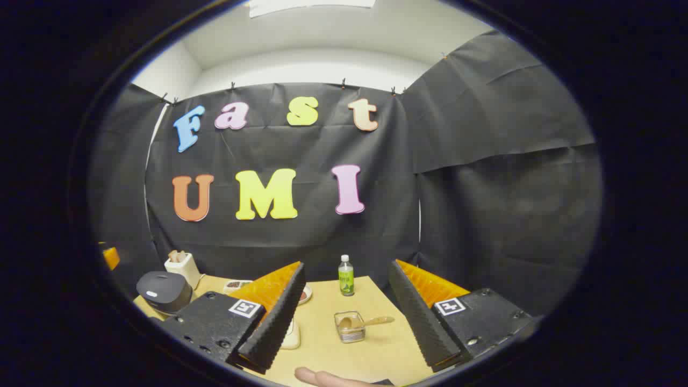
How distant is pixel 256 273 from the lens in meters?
0.819

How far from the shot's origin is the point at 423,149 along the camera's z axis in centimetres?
90.8

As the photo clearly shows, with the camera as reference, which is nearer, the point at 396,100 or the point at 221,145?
the point at 221,145

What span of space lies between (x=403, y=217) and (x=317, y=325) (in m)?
0.812

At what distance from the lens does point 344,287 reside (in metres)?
0.614

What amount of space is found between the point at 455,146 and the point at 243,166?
1.116 m

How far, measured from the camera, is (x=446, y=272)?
0.764 metres

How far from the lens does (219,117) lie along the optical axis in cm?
76.2

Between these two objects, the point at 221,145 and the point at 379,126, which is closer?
the point at 221,145

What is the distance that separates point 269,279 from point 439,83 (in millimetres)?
1123

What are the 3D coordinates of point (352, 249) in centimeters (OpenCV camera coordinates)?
(6.0, 33.9, 96.2)

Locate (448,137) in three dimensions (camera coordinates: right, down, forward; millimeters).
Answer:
(534, -343, 705)

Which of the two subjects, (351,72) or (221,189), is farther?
(351,72)

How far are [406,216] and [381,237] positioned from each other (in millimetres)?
211

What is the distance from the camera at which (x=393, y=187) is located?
3.321 ft

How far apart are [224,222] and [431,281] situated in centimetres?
99.3

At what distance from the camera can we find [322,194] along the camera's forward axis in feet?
3.096

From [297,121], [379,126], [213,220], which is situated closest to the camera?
[213,220]

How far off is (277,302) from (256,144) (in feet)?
3.242

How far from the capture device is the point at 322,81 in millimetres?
965

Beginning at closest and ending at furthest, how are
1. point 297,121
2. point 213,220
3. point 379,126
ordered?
point 213,220
point 297,121
point 379,126

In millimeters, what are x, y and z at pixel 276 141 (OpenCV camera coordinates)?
(-378, -359, 889)

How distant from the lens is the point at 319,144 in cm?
96.3
